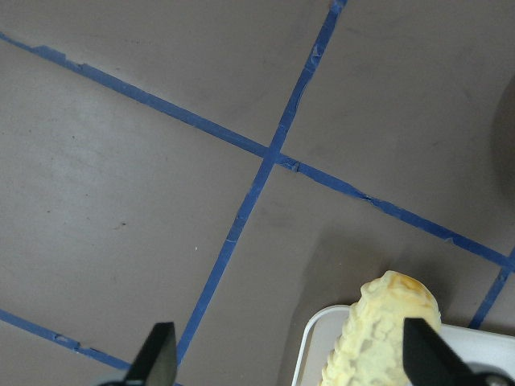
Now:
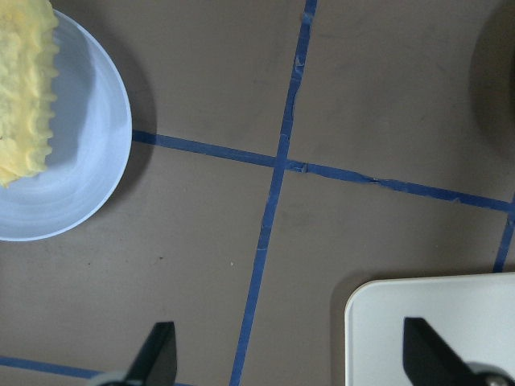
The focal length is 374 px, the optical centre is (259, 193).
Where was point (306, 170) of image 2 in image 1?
[297, 169]
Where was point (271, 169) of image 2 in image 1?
[260, 159]
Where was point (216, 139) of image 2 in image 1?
[210, 113]
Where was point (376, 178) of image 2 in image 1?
[369, 195]
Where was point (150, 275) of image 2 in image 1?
[108, 239]
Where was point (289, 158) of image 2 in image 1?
[282, 152]
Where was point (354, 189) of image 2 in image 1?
[343, 201]
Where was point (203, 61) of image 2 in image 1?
[215, 27]
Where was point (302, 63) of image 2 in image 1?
[319, 54]
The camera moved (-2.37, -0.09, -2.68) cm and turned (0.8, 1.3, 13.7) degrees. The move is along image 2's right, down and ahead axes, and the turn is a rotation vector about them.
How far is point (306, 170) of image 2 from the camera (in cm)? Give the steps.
Match in image 1: (297, 169)
Lens distortion: small
With the camera's turn undone = (297, 169) rotated by (-0.8, -1.3, -13.7) degrees = (282, 167)
Shift in x = 282 - 306 = -24 px
Pixels from centre = 282 - 259 = 23 px
Depth = (focal length * move right - pixels from centre * move ahead) / shift = (374 * (-2.37) - 23 * (-2.68)) / (-24) = (-886.38 - (-61.64)) / (-24) = -824.74 / (-24) = 34.4 cm
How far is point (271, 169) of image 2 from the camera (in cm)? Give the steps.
Match in image 1: (260, 159)
Lens distortion: small
With the camera's turn undone = (260, 159) rotated by (-0.8, -1.3, -13.7) degrees = (244, 166)
Shift in x = 244 - 271 = -27 px
Pixels from centre = 244 - 259 = -15 px
Depth = (focal length * move right - pixels from centre * move ahead) / shift = (374 * (-2.37) - (-15) * (-2.68)) / (-27) = (-886.38 - 40.2) / (-27) = -926.58 / (-27) = 34.3 cm
